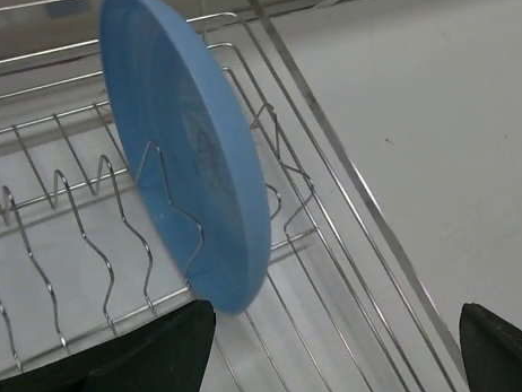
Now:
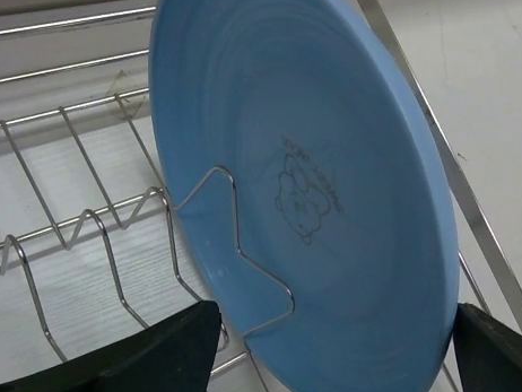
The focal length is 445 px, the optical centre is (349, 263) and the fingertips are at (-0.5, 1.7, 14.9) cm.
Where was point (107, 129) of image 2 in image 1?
[90, 131]
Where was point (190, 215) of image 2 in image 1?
[146, 187]
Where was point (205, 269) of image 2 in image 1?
[152, 215]
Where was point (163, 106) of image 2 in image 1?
[118, 105]
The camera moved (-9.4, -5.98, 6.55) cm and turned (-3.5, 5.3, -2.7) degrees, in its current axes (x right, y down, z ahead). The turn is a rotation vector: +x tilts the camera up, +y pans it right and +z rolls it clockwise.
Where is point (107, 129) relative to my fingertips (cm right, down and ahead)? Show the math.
In image 1: (90, 131)
Lens distortion: small
Without the rotation = (90, 131) rotated by (3.5, -5.3, 2.7) degrees = (33, 77)
Shift in x = 33 - 107 = -74 px
Pixels from centre = 33 - 349 = -316 px
Depth = (focal length * move right - pixels from centre * move ahead) / shift = (445 * (-9.4) - (-316) * 6.55) / (-74) = (-4183 - (-2069.8)) / (-74) = -2113.2 / (-74) = 28.6 cm
Right of the camera ~ -15.8 cm
Down from the camera ~ -8.7 cm
From the fingertips = (right, down, depth) - fingertips = (-15.8, -8.7, 28.6) - (-0.5, 1.7, 14.9) = (-15.3, -10.4, 13.7) cm
Is that point where the fingertips would close? no
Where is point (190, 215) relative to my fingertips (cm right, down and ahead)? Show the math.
In image 1: (146, 187)
Lens distortion: small
Without the rotation = (146, 187) rotated by (3.5, -5.3, 2.7) degrees = (96, 143)
Shift in x = 96 - 190 = -94 px
Pixels from centre = 96 - 349 = -253 px
Depth = (focal length * move right - pixels from centre * move ahead) / shift = (445 * (-9.4) - (-253) * 6.55) / (-94) = (-4183 - (-1657.15)) / (-94) = -2525.85 / (-94) = 26.9 cm
Right of the camera = (x - centre x) * depth / focal length = (190 - 349) * 26.9 / 445 = -9.6 cm
Down from the camera = (y - centre y) * depth / focal length = (215 - 263) * 26.9 / 445 = -2.9 cm
From the fingertips = (right, down, depth) - fingertips = (-9.6, -2.9, 26.9) - (-0.5, 1.7, 14.9) = (-9.1, -4.6, 12.0) cm
Is that point where the fingertips would close? no
